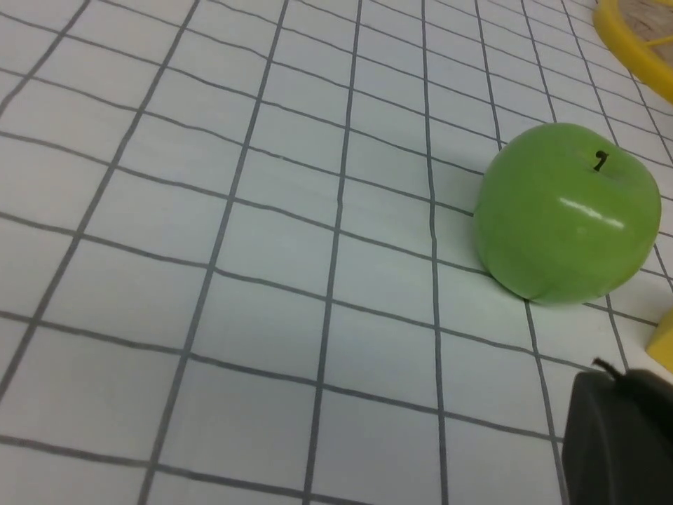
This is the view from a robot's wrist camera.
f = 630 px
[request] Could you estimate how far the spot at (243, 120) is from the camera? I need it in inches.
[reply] The camera is 12.2 inches from the spot at (243, 120).
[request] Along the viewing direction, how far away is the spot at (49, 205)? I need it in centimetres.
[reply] Looks like 23.9 centimetres.
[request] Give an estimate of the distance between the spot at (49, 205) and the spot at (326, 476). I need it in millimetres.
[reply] Roughly 140 millimetres.
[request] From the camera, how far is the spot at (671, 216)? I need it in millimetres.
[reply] Approximately 386 millimetres.
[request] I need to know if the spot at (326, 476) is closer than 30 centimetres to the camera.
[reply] yes
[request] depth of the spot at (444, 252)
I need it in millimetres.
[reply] Around 294 millimetres.
